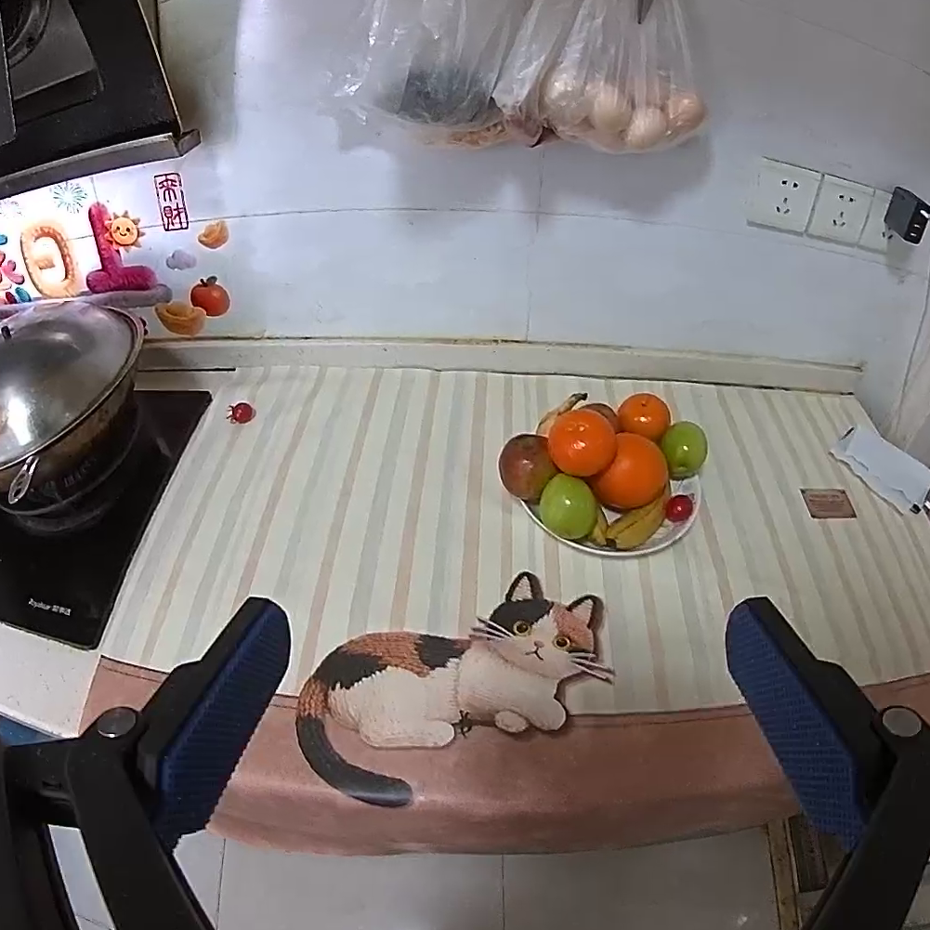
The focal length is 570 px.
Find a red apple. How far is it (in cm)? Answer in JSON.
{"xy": [528, 461], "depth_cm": 55.1}
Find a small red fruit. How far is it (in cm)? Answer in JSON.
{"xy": [677, 507], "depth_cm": 57.7}
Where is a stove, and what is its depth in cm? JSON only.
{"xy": [36, 543], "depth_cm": 50.6}
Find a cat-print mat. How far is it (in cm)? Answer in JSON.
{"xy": [464, 673], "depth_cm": 47.2}
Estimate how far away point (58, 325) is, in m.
0.524
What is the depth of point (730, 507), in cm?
62.9
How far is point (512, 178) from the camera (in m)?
0.612
